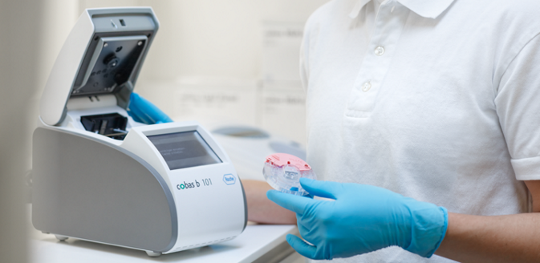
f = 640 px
Query: Before I go further, how long is the black interior component @ [107, 70]? Round it. Tell me briefly.
Result: About 12 centimeters, I think.
Query: What does the device open lid measure lengthwise? Round it. Tell me briefly.
Result: About 17 centimeters.
Query: I'd like to know which is nearer the camera: the blue nitrile glove @ [361, 220] or the black interior component @ [107, 70]. Tell me briefly.
Result: Looks like the blue nitrile glove.
